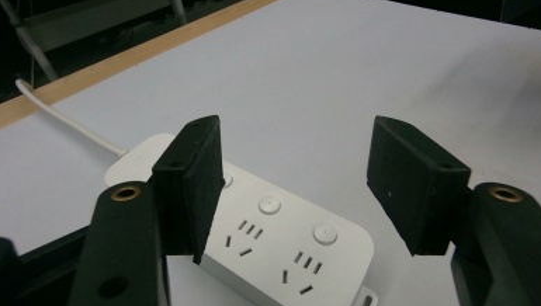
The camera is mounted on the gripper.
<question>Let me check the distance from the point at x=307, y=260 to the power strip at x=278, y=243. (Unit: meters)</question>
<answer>~0.020 m</answer>
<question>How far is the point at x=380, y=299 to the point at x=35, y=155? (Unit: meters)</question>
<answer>~0.339 m</answer>
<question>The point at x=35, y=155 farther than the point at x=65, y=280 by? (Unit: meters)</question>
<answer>~0.238 m</answer>
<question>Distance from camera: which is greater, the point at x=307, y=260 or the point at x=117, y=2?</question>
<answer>the point at x=117, y=2</answer>
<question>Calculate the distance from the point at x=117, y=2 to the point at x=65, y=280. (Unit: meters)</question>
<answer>~1.695 m</answer>
